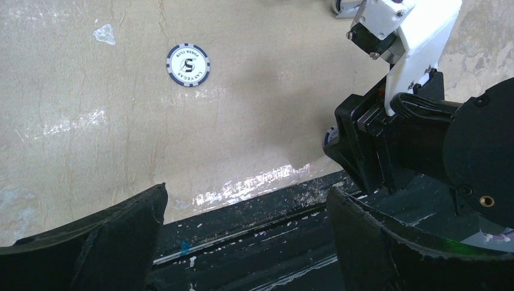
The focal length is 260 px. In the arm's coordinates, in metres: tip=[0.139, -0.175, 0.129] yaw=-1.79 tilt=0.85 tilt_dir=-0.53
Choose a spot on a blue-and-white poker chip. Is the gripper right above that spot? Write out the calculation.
Blue-and-white poker chip: pixel (188, 63)
Where the gripper would land: (211, 166)
Offset right in the picture ≈ -0.023 m
Offset up in the picture ≈ 0.098 m
Picture right, in the arm's axes = (cos(yaw), sin(yaw)) = (cos(-1.79), sin(-1.79)) = (-0.217, -0.976)
Picture up, in the arm's axes = (-sin(yaw), cos(yaw)) = (0.976, -0.217)
Move = offset right × picture right + offset up × picture up = -0.023 × (-0.217, -0.976) + 0.098 × (0.976, -0.217) = (0.101, 0.001) m
Target = tip + move = (0.139, -0.175) + (0.101, 0.001) = (0.240, -0.174) m
Distance to move = √(0.101² + 0.001²) = 0.101 m
Lined up (within 0.02 m)? 0.101 ≥ 0.02, so no
